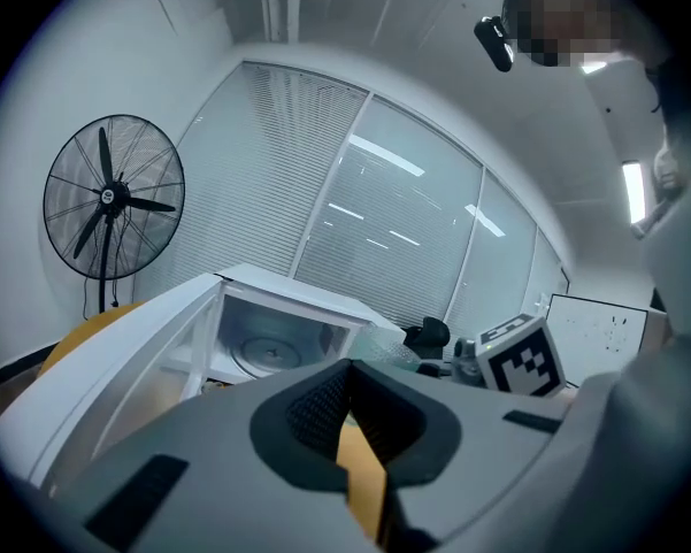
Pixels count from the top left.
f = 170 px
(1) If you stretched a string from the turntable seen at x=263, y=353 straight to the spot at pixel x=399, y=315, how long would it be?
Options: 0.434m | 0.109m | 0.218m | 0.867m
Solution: 0.867m
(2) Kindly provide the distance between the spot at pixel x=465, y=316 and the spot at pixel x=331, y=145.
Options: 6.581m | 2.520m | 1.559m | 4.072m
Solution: 1.559m
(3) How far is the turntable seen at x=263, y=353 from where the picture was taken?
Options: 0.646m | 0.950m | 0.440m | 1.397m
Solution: 0.440m
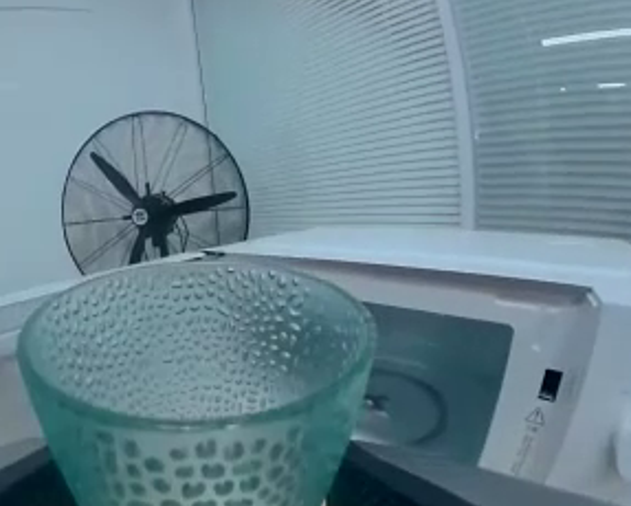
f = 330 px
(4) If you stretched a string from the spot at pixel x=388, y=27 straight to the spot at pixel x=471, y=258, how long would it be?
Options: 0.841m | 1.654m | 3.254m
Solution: 0.841m
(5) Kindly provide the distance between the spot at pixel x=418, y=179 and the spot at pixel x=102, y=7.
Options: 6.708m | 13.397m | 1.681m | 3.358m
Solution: 1.681m
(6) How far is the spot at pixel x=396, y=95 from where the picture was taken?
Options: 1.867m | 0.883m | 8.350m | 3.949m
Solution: 0.883m
